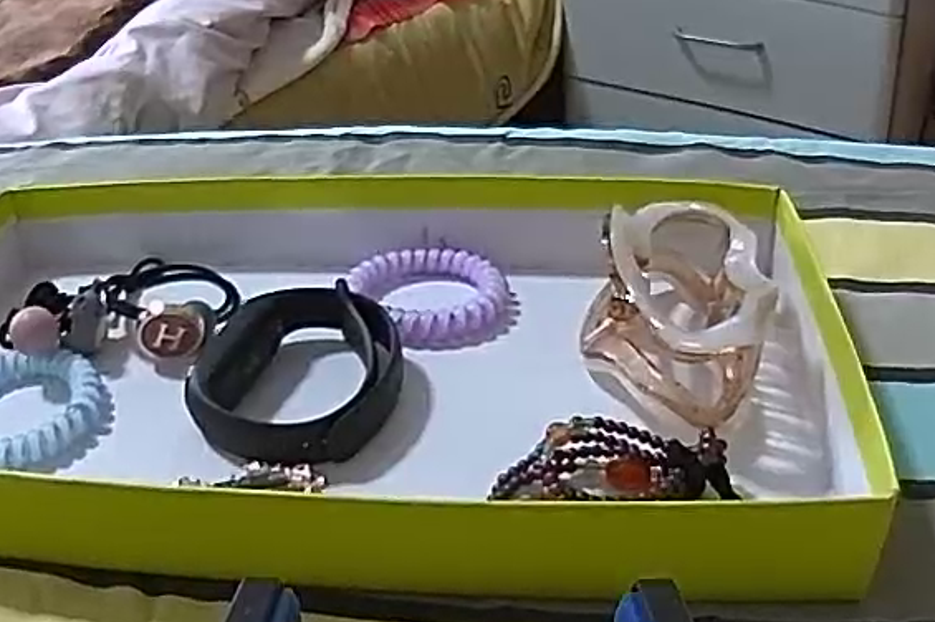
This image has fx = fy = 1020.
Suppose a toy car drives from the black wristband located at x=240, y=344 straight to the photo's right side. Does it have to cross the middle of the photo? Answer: yes
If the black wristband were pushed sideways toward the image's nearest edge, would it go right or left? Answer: left
